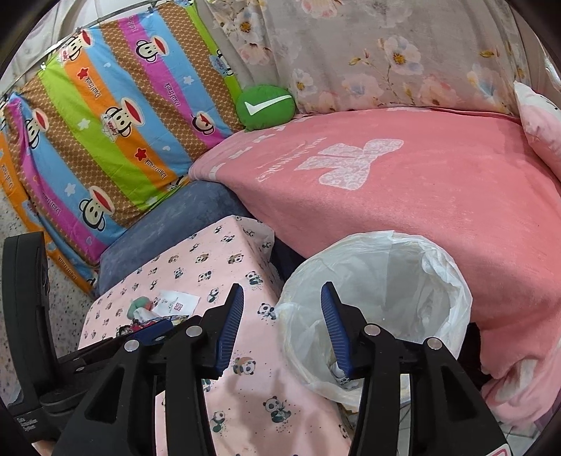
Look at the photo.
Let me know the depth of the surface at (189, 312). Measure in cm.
36.2 centimeters
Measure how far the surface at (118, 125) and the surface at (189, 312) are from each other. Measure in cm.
97.7 centimeters
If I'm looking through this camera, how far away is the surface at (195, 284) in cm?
42.1 centimeters
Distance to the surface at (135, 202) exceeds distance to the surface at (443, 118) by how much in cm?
42.7 centimeters
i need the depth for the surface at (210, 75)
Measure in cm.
95.8 centimeters
